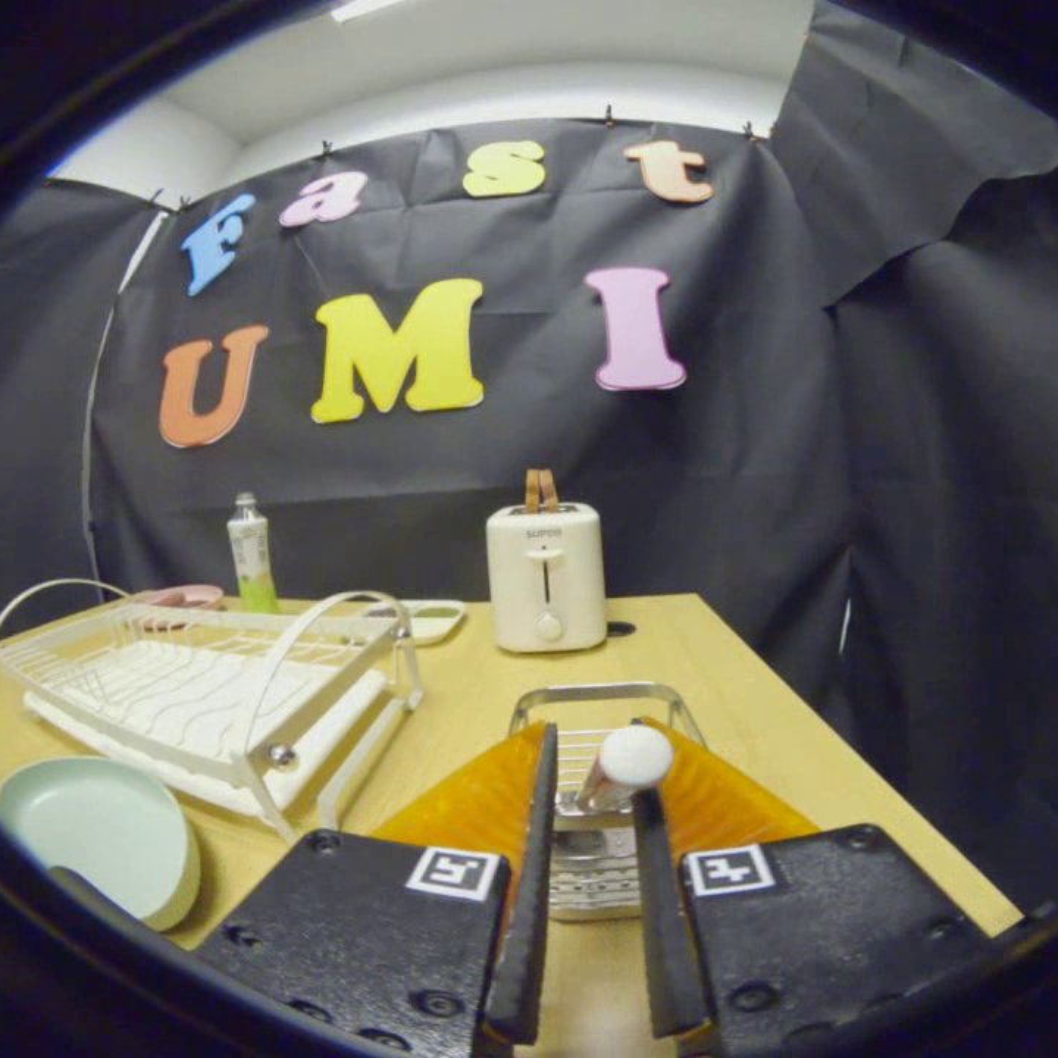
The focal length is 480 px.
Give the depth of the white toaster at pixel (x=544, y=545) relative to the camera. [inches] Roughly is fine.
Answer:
Maybe 19 in.
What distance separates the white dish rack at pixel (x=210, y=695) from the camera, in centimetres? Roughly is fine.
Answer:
29 cm from the camera.
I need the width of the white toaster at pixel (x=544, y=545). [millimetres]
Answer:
It measures about 120 mm.
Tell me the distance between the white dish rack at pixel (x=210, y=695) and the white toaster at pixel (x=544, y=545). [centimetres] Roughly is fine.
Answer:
Roughly 38 cm.
